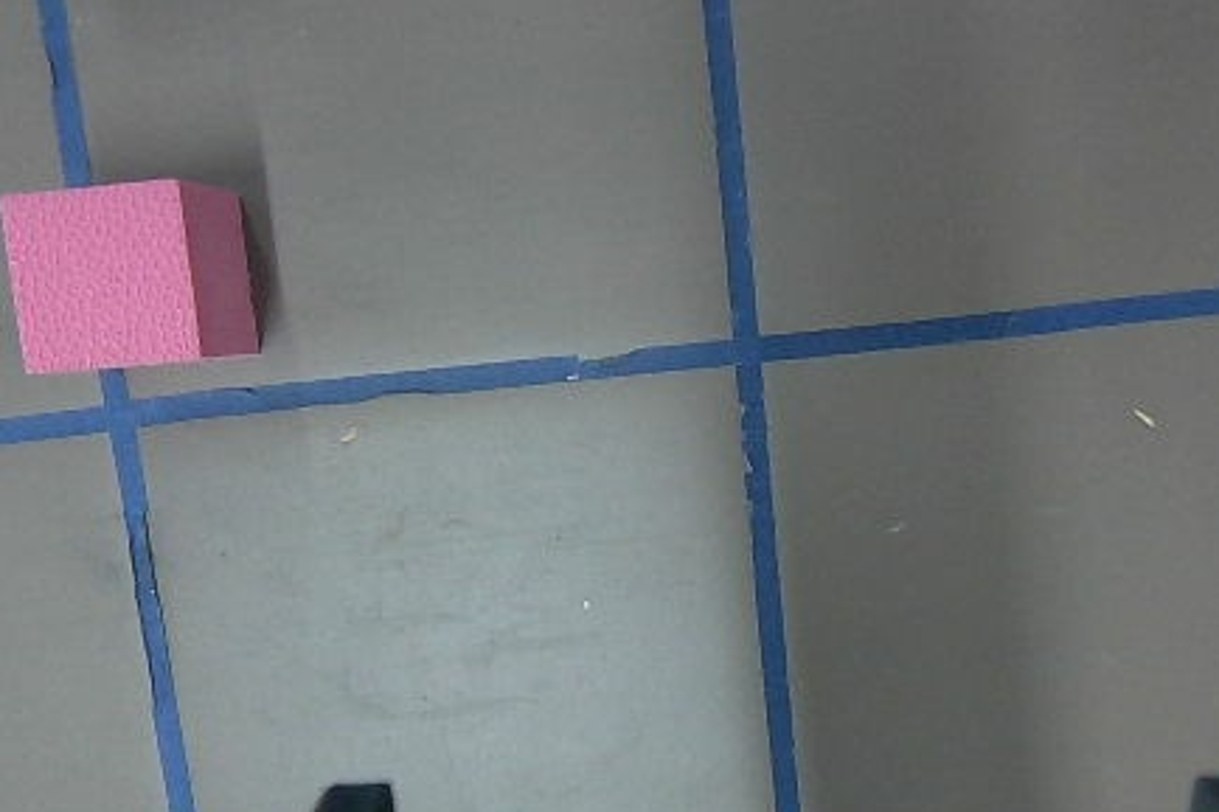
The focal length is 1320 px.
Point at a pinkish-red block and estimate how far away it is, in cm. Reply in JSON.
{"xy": [127, 279], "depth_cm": 43.2}
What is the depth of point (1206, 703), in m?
0.52
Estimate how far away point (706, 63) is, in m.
0.48
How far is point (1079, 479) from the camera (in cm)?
50.1
